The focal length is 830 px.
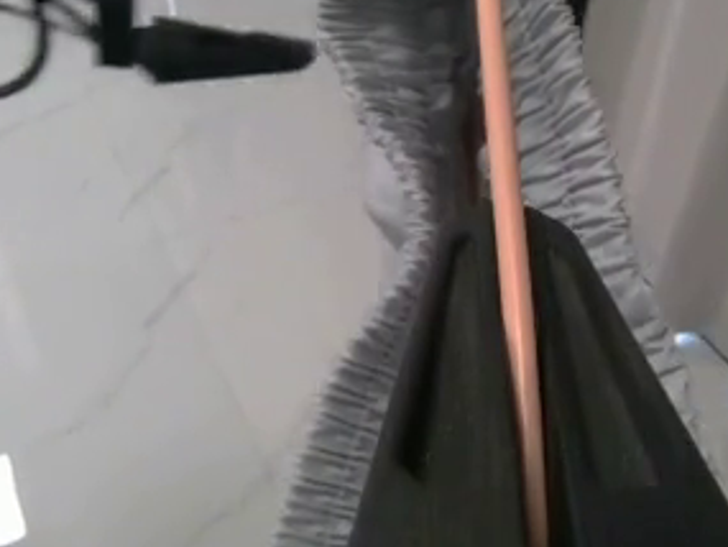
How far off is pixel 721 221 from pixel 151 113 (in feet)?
4.62

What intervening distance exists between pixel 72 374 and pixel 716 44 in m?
1.27

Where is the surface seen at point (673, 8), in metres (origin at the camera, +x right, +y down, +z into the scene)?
(0.555, -0.477, 1.419)

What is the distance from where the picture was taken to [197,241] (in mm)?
1817

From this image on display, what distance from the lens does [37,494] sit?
1394mm

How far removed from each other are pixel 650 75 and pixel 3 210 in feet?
4.59

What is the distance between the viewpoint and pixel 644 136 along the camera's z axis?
157.3 centimetres

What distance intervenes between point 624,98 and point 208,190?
0.96 meters

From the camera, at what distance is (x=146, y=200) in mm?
1905

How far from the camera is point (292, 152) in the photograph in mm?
2045

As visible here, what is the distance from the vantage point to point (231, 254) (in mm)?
1795

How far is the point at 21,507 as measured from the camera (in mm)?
1379

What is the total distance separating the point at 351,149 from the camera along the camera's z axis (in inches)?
80.96

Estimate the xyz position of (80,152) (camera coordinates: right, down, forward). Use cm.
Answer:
(-67.6, -29.5, 202.3)

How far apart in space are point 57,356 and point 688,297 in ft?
3.98

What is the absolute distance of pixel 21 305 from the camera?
1.68 meters

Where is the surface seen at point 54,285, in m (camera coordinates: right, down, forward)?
(-0.621, 0.020, 1.716)
